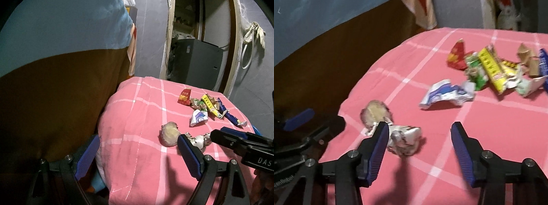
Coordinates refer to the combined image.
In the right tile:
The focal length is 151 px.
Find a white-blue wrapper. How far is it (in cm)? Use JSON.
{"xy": [445, 94], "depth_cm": 16.7}
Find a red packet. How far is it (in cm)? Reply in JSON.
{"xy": [456, 56], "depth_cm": 23.0}
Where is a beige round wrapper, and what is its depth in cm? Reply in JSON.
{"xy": [375, 115], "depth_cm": 18.0}
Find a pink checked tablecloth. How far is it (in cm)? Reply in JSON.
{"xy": [505, 143], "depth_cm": 12.1}
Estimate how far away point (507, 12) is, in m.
1.184
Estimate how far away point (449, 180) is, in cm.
11.4
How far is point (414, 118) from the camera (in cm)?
18.0
